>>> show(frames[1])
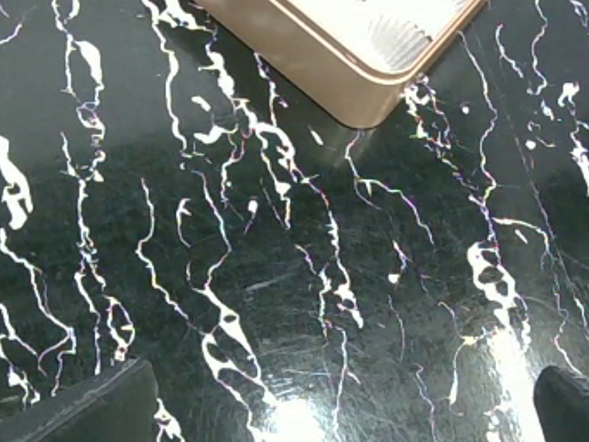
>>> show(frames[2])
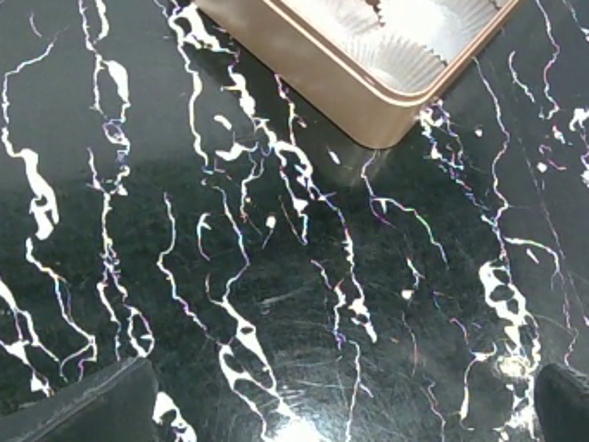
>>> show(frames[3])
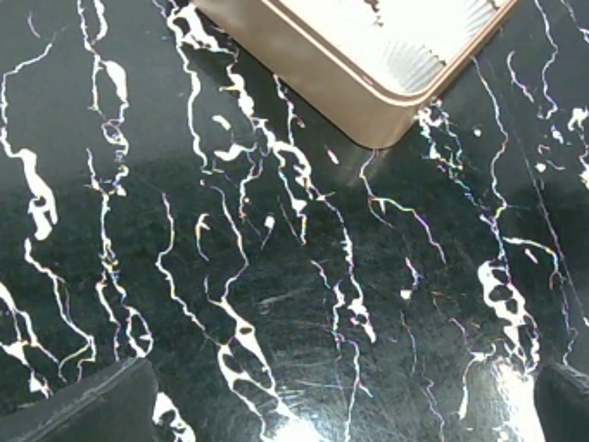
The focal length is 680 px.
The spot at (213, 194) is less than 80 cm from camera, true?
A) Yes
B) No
A) Yes
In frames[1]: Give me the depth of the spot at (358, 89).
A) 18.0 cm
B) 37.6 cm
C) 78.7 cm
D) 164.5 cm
B) 37.6 cm
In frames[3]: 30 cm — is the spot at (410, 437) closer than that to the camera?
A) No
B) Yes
A) No
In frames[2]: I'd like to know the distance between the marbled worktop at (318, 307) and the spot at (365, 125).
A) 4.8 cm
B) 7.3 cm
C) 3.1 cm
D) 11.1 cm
D) 11.1 cm
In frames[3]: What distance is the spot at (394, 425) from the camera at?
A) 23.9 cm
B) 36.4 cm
B) 36.4 cm
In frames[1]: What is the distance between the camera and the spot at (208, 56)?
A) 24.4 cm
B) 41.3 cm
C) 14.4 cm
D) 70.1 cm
B) 41.3 cm
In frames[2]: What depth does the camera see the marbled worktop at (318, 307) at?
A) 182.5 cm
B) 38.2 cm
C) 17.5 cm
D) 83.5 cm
B) 38.2 cm
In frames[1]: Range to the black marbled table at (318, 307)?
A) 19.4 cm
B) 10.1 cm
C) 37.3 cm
C) 37.3 cm
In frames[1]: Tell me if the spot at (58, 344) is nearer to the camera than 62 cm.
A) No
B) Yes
B) Yes
